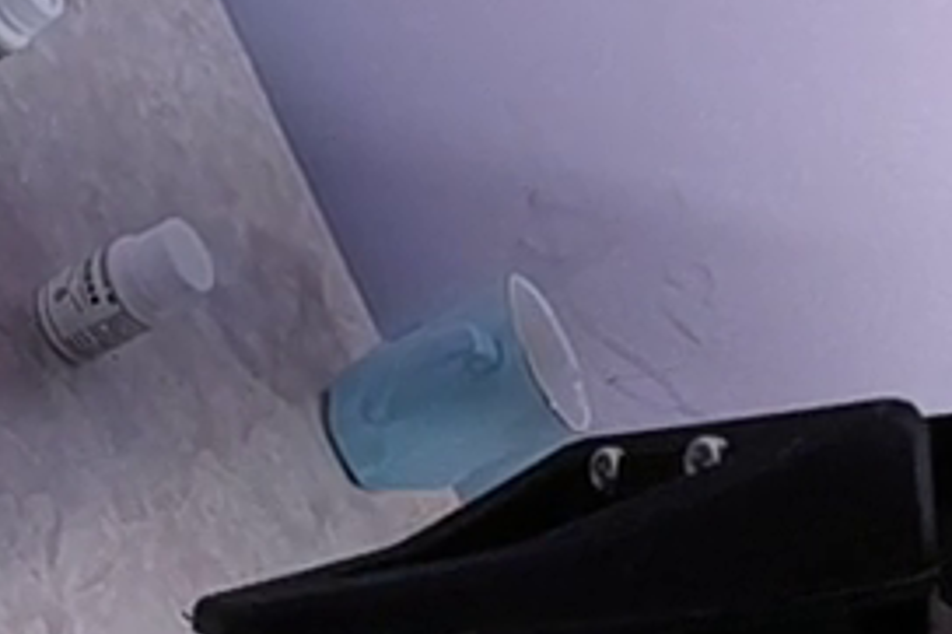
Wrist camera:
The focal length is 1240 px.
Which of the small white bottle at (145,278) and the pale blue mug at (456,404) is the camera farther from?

The pale blue mug

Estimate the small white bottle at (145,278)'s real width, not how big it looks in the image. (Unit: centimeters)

~3.1 centimeters

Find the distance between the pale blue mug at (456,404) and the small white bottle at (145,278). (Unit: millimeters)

~196 millimeters

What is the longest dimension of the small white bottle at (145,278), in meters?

~0.066 meters

